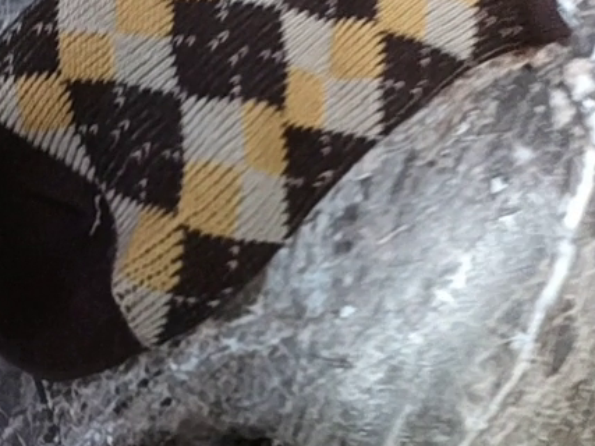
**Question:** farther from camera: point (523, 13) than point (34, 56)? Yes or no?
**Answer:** yes

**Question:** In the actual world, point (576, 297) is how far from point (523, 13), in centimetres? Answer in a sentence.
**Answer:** A string stretched from point (576, 297) to point (523, 13) would measure 7.6 centimeters.

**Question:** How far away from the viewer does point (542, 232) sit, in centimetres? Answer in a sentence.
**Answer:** Measured from the camera, point (542, 232) is 11.0 centimeters away.

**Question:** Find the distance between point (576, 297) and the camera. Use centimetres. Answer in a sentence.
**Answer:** The depth of point (576, 297) is 11.1 centimeters.

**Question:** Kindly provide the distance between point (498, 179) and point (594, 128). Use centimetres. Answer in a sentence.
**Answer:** The distance from point (498, 179) to point (594, 128) is 3.8 centimeters.

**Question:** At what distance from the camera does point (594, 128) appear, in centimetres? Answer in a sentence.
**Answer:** The depth at point (594, 128) is 11.5 centimeters.

